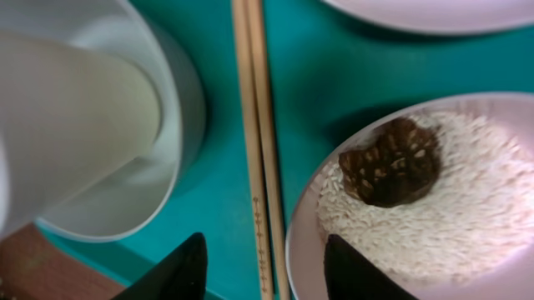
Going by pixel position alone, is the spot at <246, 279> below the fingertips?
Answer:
Yes.
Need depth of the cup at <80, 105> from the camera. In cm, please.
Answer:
9.4 centimetres.
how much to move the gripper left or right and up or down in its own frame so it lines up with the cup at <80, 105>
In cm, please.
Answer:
6.5 centimetres to the left / 4.6 centimetres up.
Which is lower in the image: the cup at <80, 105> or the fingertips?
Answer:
The fingertips.
